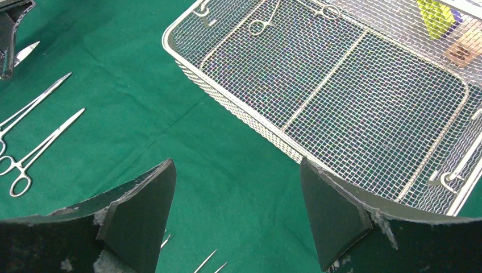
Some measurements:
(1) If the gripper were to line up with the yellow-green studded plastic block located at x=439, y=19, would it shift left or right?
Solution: right
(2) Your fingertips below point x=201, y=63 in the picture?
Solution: yes
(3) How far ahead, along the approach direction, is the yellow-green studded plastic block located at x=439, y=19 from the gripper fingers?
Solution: 231 millimeters
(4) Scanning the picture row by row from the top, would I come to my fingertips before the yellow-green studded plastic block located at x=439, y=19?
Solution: no
